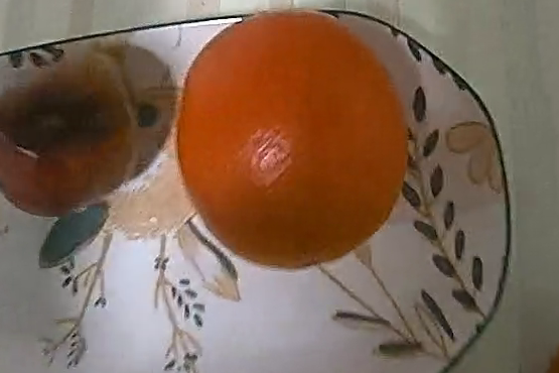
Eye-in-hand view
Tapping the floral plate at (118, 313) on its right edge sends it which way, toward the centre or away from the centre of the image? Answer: Away from the centre
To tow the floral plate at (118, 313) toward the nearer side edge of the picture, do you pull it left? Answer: Yes
